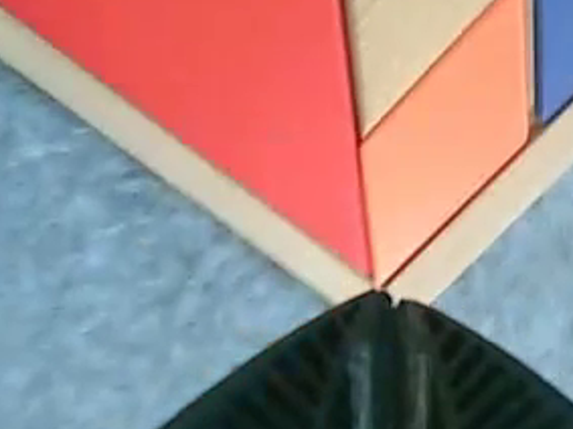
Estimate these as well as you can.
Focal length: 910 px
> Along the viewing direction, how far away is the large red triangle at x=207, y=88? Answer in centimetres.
About 18.8 cm.
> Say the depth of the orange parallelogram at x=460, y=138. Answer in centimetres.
About 18.5 cm.
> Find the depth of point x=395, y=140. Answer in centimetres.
About 18.7 cm.
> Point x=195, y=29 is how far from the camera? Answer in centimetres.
About 18.3 cm.
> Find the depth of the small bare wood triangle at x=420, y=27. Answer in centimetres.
About 17.5 cm.
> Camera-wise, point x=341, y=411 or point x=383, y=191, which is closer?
Point x=341, y=411.
